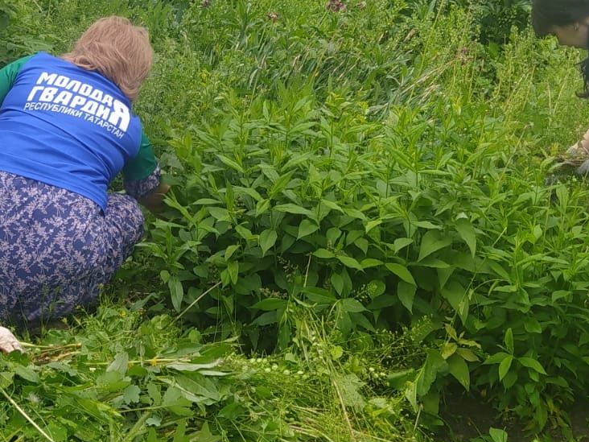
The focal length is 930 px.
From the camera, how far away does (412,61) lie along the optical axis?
17.4 feet

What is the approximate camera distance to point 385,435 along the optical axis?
2589 millimetres

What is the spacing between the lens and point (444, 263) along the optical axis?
9.40 feet

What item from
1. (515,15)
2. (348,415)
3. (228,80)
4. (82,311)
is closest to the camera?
(348,415)

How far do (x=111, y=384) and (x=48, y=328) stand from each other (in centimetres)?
82

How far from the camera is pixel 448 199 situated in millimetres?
2929

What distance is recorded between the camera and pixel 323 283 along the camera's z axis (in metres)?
3.01

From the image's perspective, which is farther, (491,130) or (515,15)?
(515,15)

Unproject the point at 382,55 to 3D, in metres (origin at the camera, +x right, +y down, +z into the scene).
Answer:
(0.44, -0.84, 4.76)

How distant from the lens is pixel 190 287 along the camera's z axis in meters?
3.16

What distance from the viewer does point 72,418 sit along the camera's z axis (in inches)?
83.5

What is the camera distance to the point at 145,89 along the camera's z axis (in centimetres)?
399

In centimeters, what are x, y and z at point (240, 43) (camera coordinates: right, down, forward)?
(-28, -92, 479)

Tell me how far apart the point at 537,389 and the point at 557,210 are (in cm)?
61

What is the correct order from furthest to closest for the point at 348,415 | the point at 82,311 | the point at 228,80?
the point at 228,80, the point at 82,311, the point at 348,415

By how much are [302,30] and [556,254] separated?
2207 mm

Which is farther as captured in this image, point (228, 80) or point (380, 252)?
point (228, 80)

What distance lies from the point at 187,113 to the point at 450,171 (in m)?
1.30

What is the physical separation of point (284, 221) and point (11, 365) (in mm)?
1031

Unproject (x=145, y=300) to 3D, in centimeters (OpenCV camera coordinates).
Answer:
(-49, 26, 303)

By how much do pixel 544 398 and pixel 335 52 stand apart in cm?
223

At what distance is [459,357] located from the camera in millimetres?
2943

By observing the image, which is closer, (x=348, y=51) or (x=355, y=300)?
(x=355, y=300)
